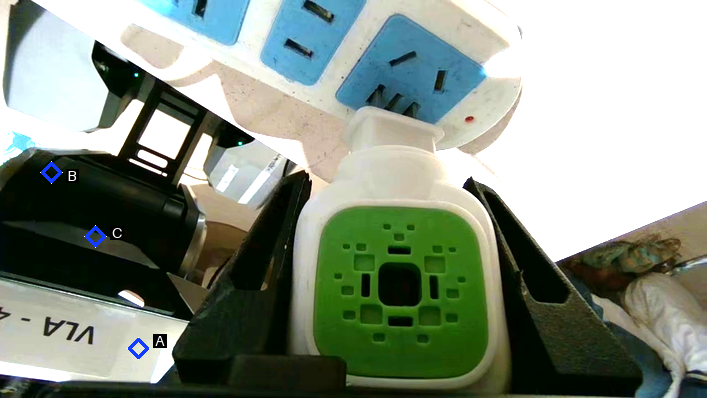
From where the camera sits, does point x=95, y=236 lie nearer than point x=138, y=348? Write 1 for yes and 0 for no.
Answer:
0
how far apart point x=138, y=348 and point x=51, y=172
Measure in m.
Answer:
0.196
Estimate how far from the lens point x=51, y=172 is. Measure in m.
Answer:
0.344
